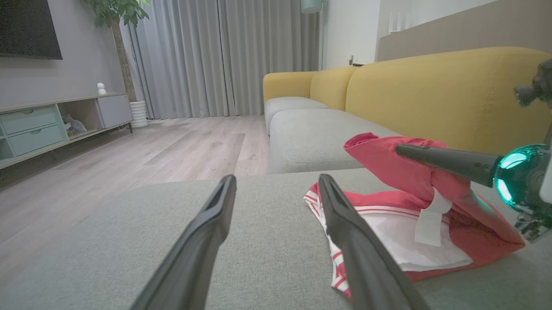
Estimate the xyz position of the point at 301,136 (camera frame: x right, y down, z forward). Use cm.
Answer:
(10.2, -11.0, 83.4)

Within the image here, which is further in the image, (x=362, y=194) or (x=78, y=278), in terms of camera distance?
(x=362, y=194)

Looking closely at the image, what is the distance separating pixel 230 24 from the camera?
3.165 m

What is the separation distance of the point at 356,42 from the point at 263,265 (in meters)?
2.357

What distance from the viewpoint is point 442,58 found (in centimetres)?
77.7

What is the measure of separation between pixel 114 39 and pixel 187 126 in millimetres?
1391

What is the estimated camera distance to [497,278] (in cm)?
20.6

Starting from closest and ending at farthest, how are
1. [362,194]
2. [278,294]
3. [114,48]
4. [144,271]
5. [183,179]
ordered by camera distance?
[278,294], [144,271], [362,194], [183,179], [114,48]

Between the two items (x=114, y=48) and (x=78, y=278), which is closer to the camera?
(x=78, y=278)

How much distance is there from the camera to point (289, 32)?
10.683ft

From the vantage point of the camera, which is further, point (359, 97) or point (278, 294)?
point (359, 97)

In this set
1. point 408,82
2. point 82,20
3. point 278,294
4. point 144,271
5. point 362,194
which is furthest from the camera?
point 82,20

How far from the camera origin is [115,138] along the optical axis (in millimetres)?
2384

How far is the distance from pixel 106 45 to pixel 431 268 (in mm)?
3767

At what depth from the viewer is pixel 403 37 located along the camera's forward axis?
137.2 cm

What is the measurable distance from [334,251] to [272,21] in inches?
147.27

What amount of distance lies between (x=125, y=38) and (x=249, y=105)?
81.29 inches

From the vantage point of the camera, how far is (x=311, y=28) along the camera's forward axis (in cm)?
325.8

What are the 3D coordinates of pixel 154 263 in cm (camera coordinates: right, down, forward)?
(-14.6, 12.0, 24.9)

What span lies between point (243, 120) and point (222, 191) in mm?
3172

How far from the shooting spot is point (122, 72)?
8.897 ft

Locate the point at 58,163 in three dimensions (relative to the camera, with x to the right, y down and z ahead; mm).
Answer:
(-1820, -4, 1682)

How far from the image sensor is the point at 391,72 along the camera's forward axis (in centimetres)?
105.3
